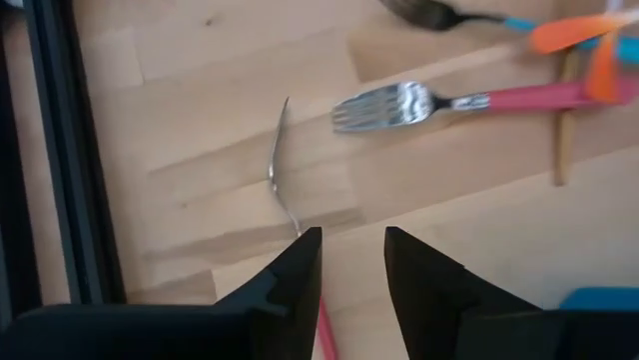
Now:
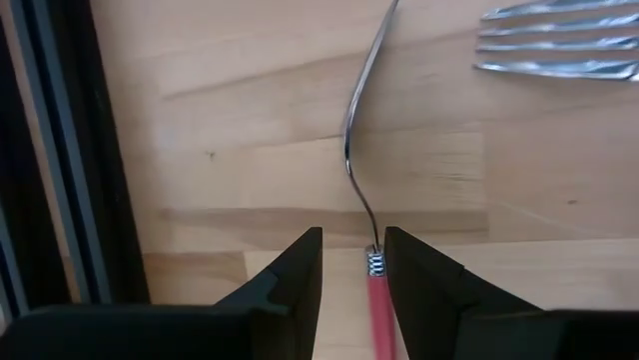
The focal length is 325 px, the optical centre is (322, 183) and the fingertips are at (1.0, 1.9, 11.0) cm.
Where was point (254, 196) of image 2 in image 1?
[215, 227]
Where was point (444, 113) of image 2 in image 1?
[323, 157]
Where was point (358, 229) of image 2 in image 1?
[287, 234]
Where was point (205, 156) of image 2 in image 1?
[179, 207]
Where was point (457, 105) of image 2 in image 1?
[330, 151]
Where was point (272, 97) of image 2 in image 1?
[222, 162]
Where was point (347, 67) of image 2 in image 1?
[265, 139]
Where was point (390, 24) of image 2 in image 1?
[285, 114]
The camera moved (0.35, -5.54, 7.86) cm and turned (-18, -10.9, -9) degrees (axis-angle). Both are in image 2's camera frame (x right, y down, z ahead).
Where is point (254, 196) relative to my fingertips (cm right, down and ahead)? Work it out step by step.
In image 1: (215, 227)
Lens distortion: small
Corrected for the turn = (215, 227) rotated by (18, 10.9, 9) degrees = (282, 112)
Disparity in y = 112 - 196 = -84 px
Pixels from centre = 112 - 183 = -71 px
Depth = (focal length * move down - pixels from centre * move ahead) / disparity = (325 * (-5.54) - (-71) * 7.86) / (-84) = (-1800.5 - (-558.06)) / (-84) = -1242.44 / (-84) = 14.8 cm
Right of the camera = (x - centre x) * depth / focal length = (254 - 322) * 14.8 / 325 = -3.1 cm
Down from the camera = (y - centre y) * depth / focal length = (196 - 183) * 14.8 / 325 = 0.6 cm
From the fingertips = (right, down, depth) - fingertips = (-3.1, 0.6, 14.8) - (1.0, 1.9, 11.0) = (-4.1, -1.3, 3.8) cm
Between the fingers? no
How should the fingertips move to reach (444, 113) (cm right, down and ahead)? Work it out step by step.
In image 1: (323, 157)
Lens distortion: small
Corrected for the turn = (323, 157) rotated by (18, 10.9, 9) degrees = (402, 52)
Disparity in y = 52 - 113 = -61 px
Pixels from centre = 52 - 183 = -131 px
Depth = (focal length * move down - pixels from centre * move ahead) / disparity = (325 * (-5.54) - (-131) * 7.86) / (-61) = (-1800.5 - (-1029.66)) / (-61) = -770.84 / (-61) = 12.6 cm
Right of the camera = (x - centre x) * depth / focal length = (444 - 322) * 12.6 / 325 = 4.7 cm
Down from the camera = (y - centre y) * depth / focal length = (113 - 183) * 12.6 / 325 = -2.7 cm
From the fingertips = (right, down, depth) - fingertips = (4.7, -2.7, 12.6) - (1.0, 1.9, 11.0) = (3.7, -4.6, 1.6) cm
Between the fingers? no
